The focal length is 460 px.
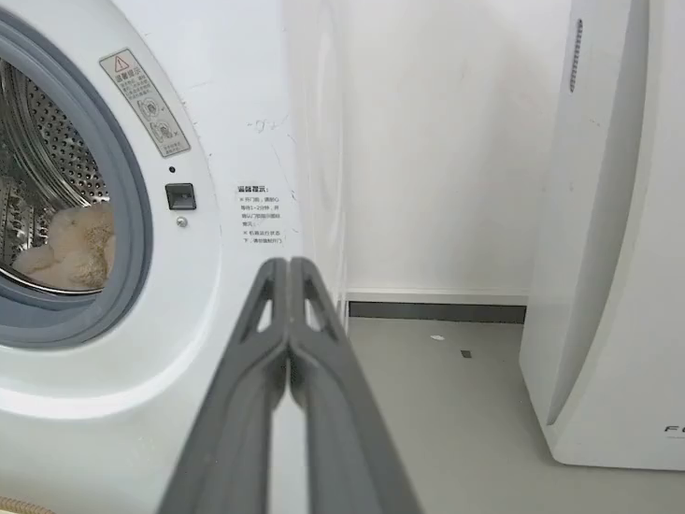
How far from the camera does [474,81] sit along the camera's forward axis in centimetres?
76.4

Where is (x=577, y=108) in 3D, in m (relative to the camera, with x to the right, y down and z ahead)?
(0.268, -0.170, 0.555)

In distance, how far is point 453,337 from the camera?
956 millimetres

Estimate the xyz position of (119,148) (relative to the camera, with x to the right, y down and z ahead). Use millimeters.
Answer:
(-173, -85, 335)

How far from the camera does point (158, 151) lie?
33.5cm

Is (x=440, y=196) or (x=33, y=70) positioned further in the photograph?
(x=440, y=196)

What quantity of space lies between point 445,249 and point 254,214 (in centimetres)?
63.9

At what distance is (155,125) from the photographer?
0.325 metres

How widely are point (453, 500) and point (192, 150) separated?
577 mm

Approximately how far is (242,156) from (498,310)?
77.6cm

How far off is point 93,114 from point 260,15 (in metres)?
0.152

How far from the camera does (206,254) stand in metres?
0.374

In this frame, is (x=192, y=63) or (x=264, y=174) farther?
(x=264, y=174)

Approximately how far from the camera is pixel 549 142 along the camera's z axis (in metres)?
0.798

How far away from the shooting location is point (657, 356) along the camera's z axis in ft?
1.830

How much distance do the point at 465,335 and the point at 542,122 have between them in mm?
423

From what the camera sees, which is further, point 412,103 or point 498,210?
point 498,210

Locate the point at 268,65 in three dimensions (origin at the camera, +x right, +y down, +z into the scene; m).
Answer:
(-0.046, -0.121, 0.283)

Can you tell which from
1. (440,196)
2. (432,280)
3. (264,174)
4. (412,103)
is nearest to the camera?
(264,174)

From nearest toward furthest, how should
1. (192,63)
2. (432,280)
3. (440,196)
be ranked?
(192,63), (440,196), (432,280)

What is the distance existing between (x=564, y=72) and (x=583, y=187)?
148mm

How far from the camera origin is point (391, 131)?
0.815 metres

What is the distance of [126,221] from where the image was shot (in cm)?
36.1
